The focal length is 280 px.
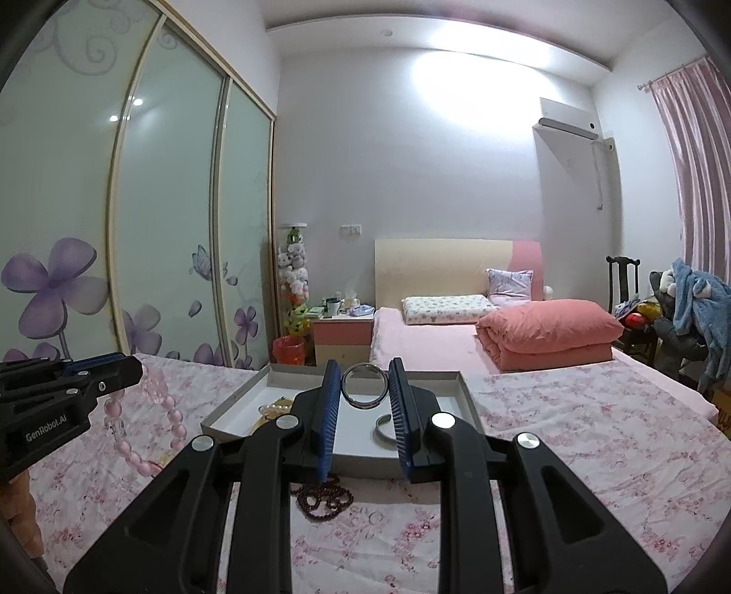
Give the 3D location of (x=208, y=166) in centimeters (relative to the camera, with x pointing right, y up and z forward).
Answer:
(-94.7, 78.8, 137.7)

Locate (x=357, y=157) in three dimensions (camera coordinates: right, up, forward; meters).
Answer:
(-0.063, 1.192, 2.218)

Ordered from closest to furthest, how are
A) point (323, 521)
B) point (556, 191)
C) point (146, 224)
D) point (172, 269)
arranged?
point (323, 521) → point (146, 224) → point (172, 269) → point (556, 191)

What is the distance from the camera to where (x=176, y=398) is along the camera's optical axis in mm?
382

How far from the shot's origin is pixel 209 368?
515mm

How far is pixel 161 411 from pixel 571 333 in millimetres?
1426

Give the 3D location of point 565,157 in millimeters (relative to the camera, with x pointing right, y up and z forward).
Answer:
(1997, 1392, 2031)

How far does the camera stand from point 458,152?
2.140m

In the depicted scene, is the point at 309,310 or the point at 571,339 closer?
the point at 571,339

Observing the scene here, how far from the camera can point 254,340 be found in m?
2.010

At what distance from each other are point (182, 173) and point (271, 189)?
1.174 metres

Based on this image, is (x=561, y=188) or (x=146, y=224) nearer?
(x=146, y=224)

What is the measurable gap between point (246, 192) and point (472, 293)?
6.411 ft

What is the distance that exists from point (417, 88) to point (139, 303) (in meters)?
2.685

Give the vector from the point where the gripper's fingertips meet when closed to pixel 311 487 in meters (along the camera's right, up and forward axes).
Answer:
(-0.055, -0.154, 0.103)

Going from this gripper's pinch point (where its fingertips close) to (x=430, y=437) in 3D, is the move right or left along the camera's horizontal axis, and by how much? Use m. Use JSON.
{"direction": "right", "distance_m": 0.018}

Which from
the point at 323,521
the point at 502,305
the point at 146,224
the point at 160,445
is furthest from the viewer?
the point at 502,305

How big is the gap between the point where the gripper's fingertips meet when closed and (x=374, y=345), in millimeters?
1504

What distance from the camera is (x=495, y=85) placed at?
6.472ft

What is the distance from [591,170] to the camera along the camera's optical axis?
2.013 m

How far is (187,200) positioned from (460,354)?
1653mm

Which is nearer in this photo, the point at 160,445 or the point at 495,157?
the point at 160,445

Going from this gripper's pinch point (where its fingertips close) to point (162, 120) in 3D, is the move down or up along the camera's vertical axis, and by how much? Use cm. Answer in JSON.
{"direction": "up", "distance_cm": 89.3}

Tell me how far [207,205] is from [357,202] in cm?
124.6

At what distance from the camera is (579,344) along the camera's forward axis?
1.007 m

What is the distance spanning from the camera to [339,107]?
84.59 inches

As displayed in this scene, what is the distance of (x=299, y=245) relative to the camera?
2185 mm
